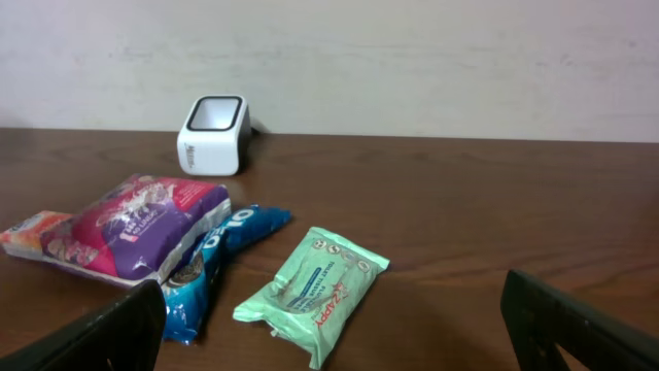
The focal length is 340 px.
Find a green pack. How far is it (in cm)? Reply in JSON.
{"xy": [305, 303], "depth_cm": 25.7}
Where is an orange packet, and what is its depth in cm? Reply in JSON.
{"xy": [19, 238], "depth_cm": 33.2}
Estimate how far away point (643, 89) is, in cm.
52.1
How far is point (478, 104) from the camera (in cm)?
56.1
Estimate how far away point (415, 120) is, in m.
0.586
